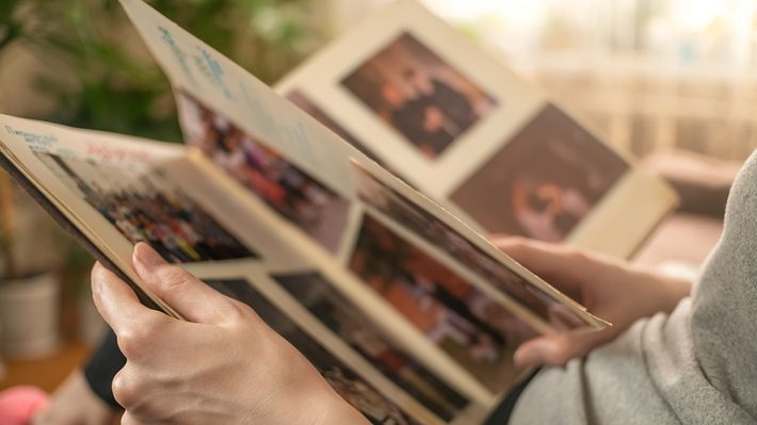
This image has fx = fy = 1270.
Question: What is the distance between the camera and the printed photo at column 464, row 252 (centimeters)?
Answer: 60.9 centimetres

